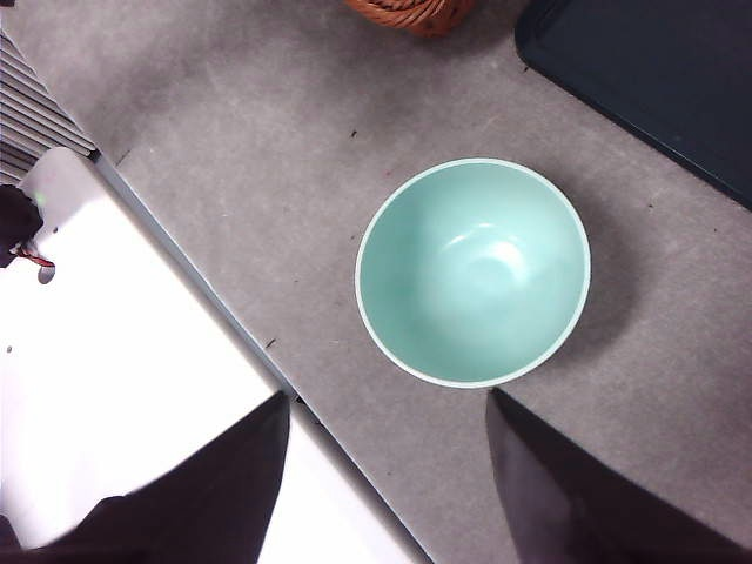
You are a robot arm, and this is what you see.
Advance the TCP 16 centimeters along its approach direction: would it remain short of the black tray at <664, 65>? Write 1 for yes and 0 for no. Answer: 1
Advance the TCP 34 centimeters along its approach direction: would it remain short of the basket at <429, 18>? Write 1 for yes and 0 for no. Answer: 0
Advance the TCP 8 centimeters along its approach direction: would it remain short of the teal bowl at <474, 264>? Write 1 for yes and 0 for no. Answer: 1
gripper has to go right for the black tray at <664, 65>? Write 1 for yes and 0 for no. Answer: 1
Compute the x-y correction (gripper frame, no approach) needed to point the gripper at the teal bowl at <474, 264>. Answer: Move the gripper 5.3 centimeters right and 3.5 centimeters down.
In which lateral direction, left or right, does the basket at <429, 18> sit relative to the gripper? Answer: Right, judging by the image.
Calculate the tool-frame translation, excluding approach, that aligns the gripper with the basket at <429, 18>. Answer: Aligning the claw with the basket at <429, 18> in the gripper frame takes 2.6 centimeters right and 10.3 centimeters up.
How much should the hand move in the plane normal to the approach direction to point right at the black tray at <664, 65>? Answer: Shift 16.3 centimeters right and 7.7 centimeters up.
